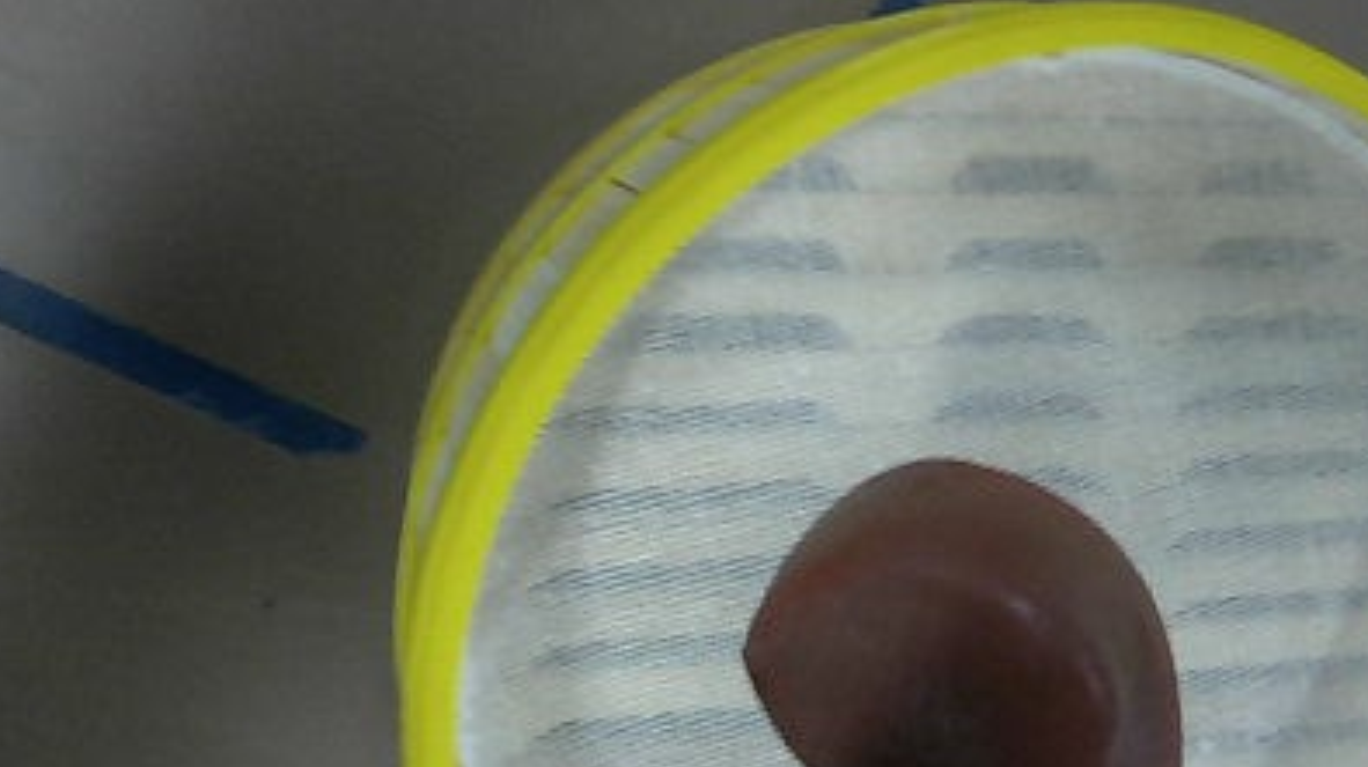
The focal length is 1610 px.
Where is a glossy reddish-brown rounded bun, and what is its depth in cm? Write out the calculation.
Pixel: (956, 633)
Edges: (777, 722), (1175, 690)
Span in pixels = sqrt((1175 - 777)**2 + (722 - 690)**2) = 399 px
True span ~ 4.3 cm
Distance from the camera = focal length * true span / span in pixels = 1610 * 4.3 / 399 = 17.4 cm
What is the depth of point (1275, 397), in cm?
31.3
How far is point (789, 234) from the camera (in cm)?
27.7
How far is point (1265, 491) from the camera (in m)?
0.316
